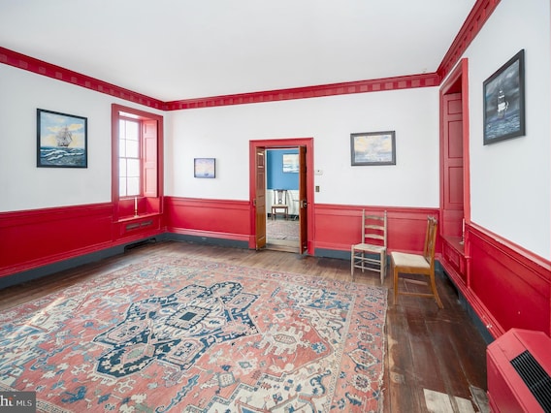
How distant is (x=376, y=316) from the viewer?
10.4 feet

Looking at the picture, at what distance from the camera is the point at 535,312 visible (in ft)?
6.22

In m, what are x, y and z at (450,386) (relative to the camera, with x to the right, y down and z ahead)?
(1.31, 1.34, 2.09)

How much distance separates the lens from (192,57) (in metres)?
4.31

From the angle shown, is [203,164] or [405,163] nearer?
[405,163]

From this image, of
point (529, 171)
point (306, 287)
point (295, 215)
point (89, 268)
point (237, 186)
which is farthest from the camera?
point (295, 215)

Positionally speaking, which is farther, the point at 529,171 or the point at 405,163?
the point at 405,163

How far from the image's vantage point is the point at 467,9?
9.85 feet

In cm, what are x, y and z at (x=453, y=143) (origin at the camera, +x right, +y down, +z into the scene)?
(280, -98, 439)

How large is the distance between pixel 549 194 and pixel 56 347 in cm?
407

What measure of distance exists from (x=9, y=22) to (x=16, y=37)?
430 mm

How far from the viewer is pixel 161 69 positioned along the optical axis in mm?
4774

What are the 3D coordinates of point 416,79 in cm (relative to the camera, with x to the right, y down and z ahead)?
(245, -219, 486)

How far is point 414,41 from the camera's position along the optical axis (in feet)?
12.2

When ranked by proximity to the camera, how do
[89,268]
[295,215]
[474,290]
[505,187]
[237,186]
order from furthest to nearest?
[295,215] > [237,186] > [89,268] > [474,290] > [505,187]

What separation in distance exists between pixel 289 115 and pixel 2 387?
17.7ft

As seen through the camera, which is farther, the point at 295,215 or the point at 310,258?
the point at 295,215

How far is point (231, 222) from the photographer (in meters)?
6.49

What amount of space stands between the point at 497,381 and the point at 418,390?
637 millimetres

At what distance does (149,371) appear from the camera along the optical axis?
2.29 m

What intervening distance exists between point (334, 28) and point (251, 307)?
352 centimetres

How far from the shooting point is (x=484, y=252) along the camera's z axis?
282cm

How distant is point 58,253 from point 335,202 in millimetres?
4989
